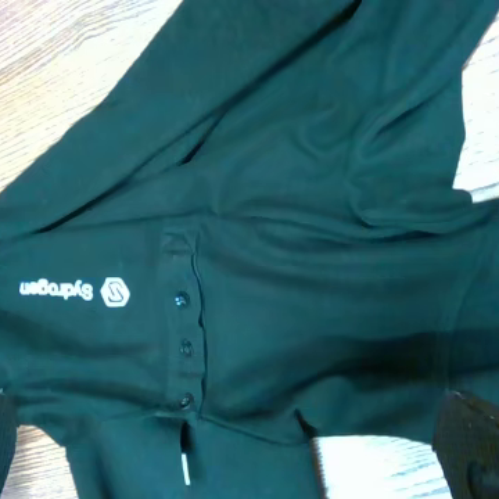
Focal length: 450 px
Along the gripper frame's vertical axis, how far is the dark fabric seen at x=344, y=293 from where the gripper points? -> Down 7.8 cm.
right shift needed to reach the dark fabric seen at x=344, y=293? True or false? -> True.
